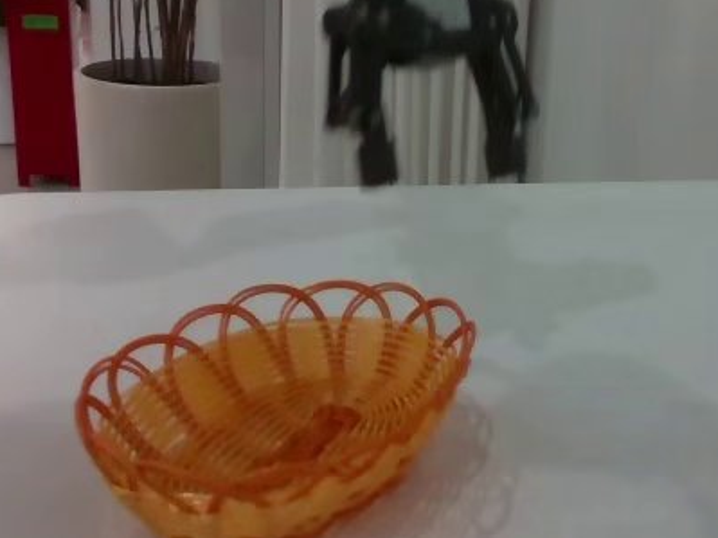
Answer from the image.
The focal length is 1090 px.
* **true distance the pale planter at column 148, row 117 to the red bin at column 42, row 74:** 0.82 metres.
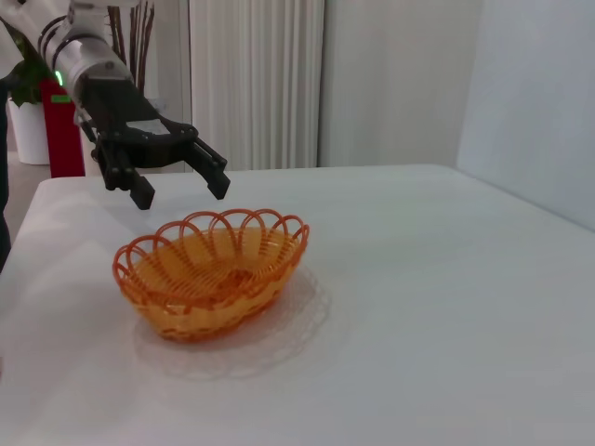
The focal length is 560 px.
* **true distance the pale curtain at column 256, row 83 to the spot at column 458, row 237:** 1.30 metres.
